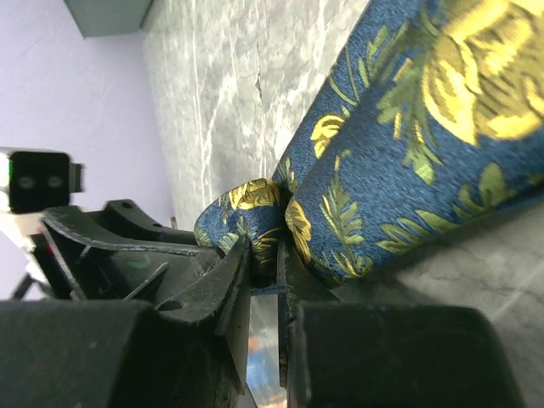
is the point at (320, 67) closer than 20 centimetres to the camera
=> Yes
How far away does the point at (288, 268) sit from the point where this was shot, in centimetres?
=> 10.3 centimetres
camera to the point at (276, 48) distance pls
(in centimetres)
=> 13.3 centimetres
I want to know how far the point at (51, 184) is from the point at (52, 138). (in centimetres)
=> 45.0 centimetres
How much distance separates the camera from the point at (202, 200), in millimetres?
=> 353 millimetres
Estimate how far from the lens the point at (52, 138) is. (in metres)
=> 0.594 metres
